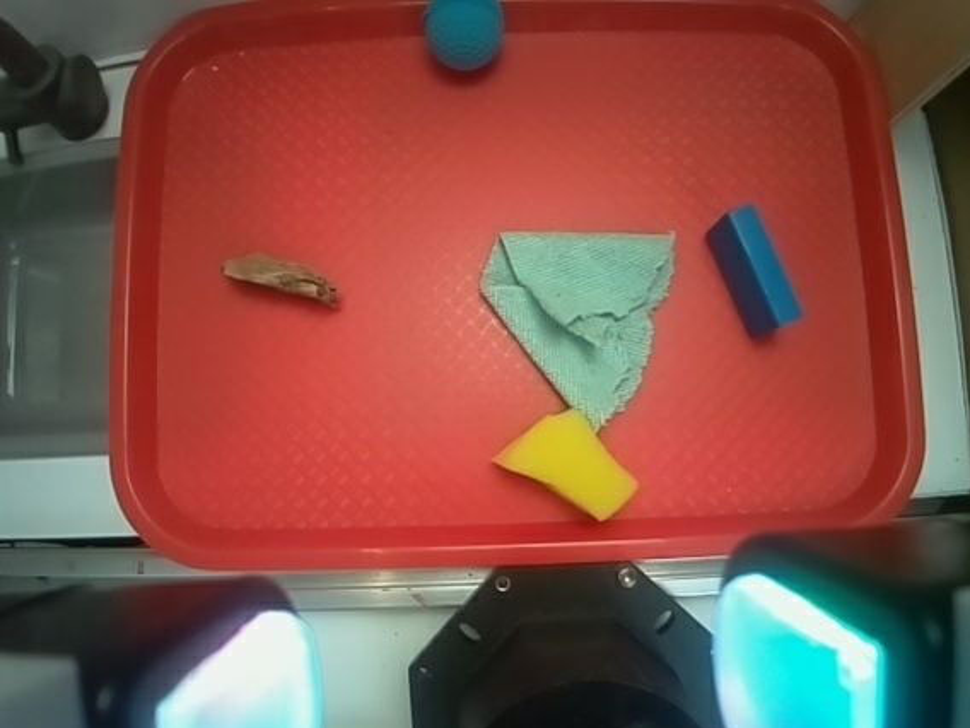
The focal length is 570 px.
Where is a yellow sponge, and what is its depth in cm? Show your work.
Location: (567, 463)
Opposite edges: (528, 429), (613, 513)
Span in the image = sqrt((613 - 528)**2 + (513 - 429)**2) = 120 px
Actual span ~ 5.5 cm
Depth = focal length * actual span / span in the image = 570 * 5.5 / 120 = 26.1 cm
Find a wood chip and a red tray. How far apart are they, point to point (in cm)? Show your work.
Wood chip: at (282, 279), depth ~ 26.5 cm
Red tray: at (514, 544), depth ~ 27.1 cm
Offset across the image ~ 16.8 cm
Depth offset = 27.1 - 26.5 = 0.6 cm
Straight-line distance = sqrt(offset across the image**2 + depth offset**2) = sqrt(16.8**2 + 0.6**2) = 16.8 cm
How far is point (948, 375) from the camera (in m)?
0.293
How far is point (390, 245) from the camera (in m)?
0.289
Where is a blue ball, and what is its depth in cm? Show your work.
Location: (465, 31)
Opposite edges: (424, 36), (502, 36)
Span in the image = 502 - 424 = 78 px
Actual span ~ 4.0 cm
Depth = focal length * actual span / span in the image = 570 * 4.0 / 78 = 29.2 cm
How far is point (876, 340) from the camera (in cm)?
28.8
